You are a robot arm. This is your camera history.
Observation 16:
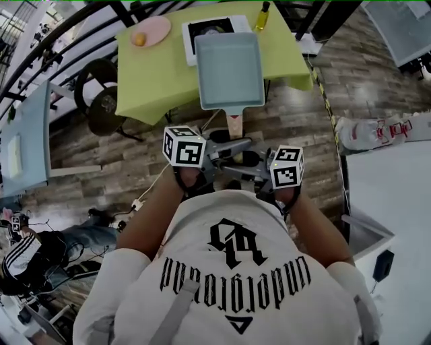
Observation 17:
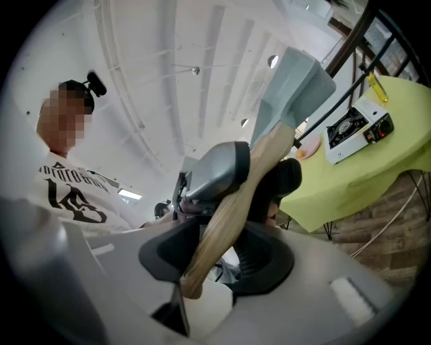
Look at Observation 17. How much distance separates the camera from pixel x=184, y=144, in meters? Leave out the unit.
4.44

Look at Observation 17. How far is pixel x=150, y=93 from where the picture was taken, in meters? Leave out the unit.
1.84

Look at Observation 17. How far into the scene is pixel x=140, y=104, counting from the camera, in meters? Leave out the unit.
1.84

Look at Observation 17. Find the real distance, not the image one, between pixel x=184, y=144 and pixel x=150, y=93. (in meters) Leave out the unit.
2.69

